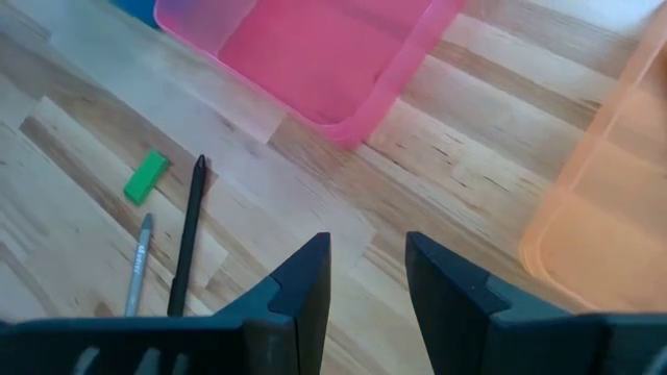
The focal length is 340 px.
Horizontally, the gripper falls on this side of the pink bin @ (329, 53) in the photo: right
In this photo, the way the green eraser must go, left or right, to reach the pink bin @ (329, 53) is right.
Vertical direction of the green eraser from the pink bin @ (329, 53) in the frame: down
